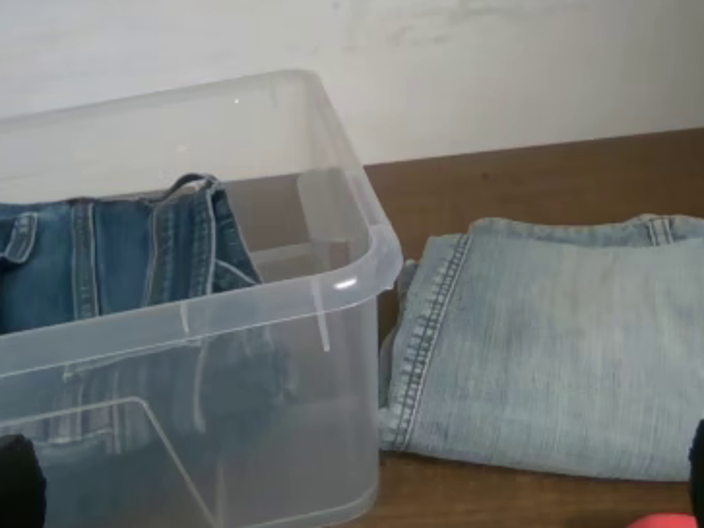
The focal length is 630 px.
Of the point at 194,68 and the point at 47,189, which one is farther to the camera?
the point at 194,68

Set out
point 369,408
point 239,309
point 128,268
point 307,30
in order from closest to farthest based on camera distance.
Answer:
1. point 239,309
2. point 369,408
3. point 128,268
4. point 307,30

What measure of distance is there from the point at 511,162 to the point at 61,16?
0.441m

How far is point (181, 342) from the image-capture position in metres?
0.202

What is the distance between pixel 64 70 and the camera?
1.923 feet

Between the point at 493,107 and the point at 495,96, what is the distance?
0.040 feet

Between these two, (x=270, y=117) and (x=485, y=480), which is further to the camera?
(x=270, y=117)

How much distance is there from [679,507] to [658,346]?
24.1 cm

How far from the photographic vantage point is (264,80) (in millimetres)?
409

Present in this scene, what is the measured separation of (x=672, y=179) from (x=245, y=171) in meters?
0.367

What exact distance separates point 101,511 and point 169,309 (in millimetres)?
116

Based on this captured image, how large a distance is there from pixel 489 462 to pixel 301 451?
9.7 cm

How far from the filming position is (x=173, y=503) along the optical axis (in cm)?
26.6

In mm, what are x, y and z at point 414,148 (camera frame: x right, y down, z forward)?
(63, -118, 637)

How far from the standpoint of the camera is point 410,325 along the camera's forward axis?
0.320m

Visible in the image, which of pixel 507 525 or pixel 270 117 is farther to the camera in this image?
pixel 270 117

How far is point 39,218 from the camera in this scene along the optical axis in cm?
37.9

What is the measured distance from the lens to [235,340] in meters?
0.212

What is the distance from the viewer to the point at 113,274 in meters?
0.353

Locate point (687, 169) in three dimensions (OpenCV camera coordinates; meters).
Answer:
(0.296, -0.083, 0.555)

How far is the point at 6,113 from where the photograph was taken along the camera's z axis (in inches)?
23.91

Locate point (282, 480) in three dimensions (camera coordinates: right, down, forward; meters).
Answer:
(-0.029, 0.090, 0.265)

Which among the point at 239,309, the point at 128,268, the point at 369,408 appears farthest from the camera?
the point at 128,268
